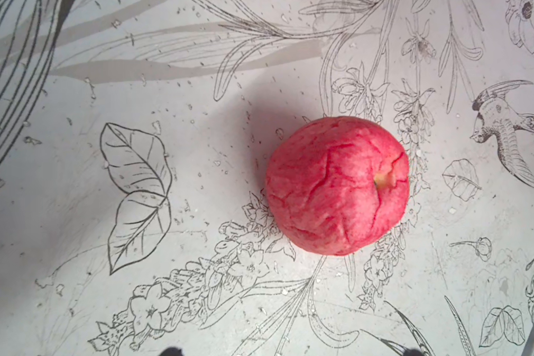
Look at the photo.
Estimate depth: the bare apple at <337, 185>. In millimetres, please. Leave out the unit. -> 158
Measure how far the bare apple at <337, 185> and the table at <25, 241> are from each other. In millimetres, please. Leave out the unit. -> 135
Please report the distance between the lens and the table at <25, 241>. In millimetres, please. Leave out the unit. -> 150
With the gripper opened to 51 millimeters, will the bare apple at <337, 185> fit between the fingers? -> No.
